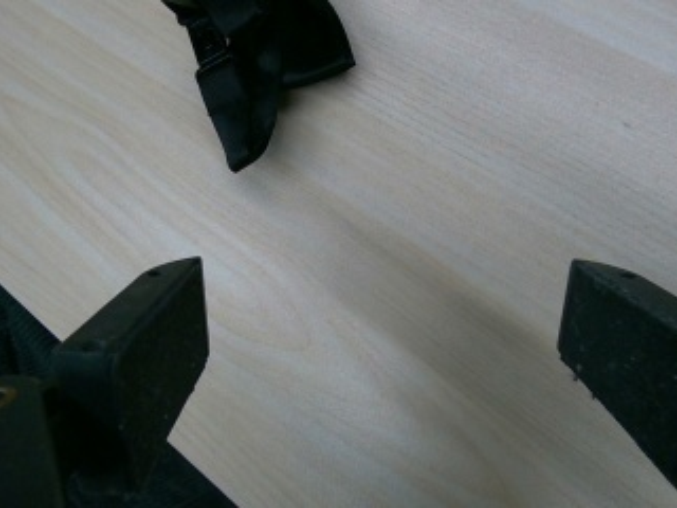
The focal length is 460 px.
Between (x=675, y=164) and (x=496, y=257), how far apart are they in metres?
0.055

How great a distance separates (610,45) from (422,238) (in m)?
0.079

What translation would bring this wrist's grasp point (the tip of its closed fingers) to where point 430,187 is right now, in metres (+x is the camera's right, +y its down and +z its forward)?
(0.019, -0.028, 0.034)

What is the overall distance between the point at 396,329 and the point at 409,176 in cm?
4.9

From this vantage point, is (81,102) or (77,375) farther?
(81,102)

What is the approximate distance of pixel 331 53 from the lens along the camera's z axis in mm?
148

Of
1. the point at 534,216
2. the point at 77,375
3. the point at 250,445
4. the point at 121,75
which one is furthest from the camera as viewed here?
the point at 121,75

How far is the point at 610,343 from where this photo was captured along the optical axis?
8.1 cm

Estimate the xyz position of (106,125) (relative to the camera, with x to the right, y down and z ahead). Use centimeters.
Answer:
(-9.4, -5.2, 18.6)

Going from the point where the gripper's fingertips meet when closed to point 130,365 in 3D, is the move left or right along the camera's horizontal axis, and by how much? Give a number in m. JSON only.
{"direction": "left", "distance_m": 0.041}

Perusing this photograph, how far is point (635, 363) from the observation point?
7.5cm

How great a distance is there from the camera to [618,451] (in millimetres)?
127

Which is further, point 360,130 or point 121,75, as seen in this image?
point 121,75

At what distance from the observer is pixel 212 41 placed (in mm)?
145

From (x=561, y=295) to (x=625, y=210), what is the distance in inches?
1.18

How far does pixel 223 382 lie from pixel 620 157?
0.146 meters

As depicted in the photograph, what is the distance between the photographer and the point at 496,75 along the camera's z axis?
14.3cm

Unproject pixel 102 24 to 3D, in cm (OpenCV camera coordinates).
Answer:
(-9.8, -9.5, 19.0)

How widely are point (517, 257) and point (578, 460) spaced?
0.198 feet

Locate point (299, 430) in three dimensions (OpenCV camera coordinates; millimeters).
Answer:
(-13, 59, 154)

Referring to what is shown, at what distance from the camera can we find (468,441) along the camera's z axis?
13.9 centimetres

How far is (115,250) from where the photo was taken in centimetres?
18.1

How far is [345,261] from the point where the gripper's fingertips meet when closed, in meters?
0.042

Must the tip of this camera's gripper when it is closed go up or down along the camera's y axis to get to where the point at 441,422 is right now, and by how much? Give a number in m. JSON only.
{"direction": "down", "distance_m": 0.045}

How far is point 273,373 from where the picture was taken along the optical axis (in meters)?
0.158

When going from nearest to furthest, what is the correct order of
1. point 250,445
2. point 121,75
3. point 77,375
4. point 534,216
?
point 77,375 < point 534,216 < point 250,445 < point 121,75

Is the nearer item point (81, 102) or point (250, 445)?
point (250, 445)
